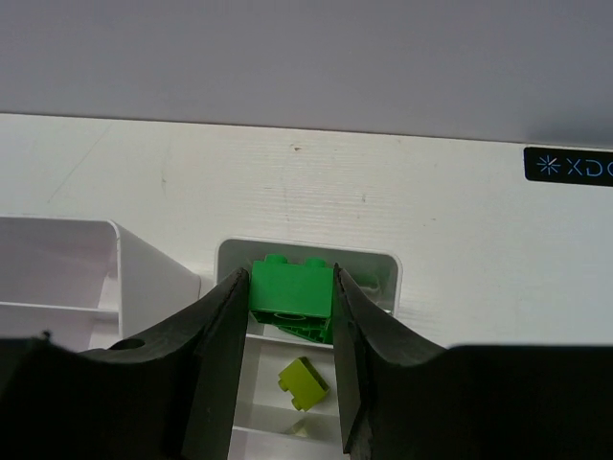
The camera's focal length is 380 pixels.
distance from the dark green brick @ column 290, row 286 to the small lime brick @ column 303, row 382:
15.0 centimeters
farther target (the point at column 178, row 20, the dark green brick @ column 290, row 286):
the point at column 178, row 20
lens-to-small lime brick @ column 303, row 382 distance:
26.4 centimeters
